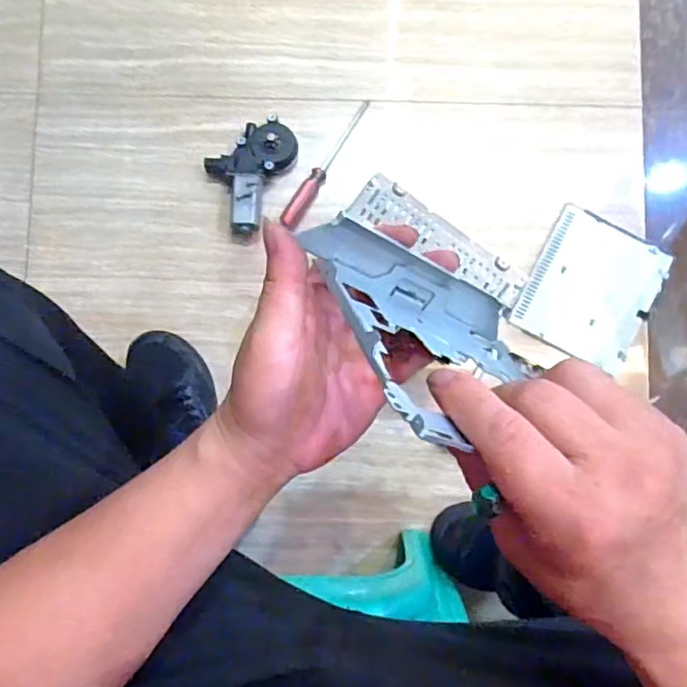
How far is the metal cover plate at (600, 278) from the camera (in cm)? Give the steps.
Edge pixels: (622, 228), (559, 351)
Actual span across the view ≈ 18.1 cm
Span in the image = √((622 − 559)² + (351 − 228)²) = 138 px
Focal length ≈ 580 px
Distance = focal length × actual span / span in the image = 580 × 18.1 / 138 = 76.1 cm
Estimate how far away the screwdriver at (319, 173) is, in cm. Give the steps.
Edge pixels: (368, 100), (284, 227)
Actual span across the view ≈ 20.3 cm
Span in the image = √((368 − 284)² + (227 − 100)²) = 152 px
Distance = focal length × actual span / span in the image = 580 × 20.3 / 152 = 77.5 cm
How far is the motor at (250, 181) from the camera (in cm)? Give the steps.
Edge pixels: (275, 116), (234, 235)
Actual span across the view ≈ 16.4 cm
Span in the image = √((275 − 234)² + (235 − 116)²) = 126 px
Distance = focal length × actual span / span in the image = 580 × 16.4 / 126 = 75.5 cm
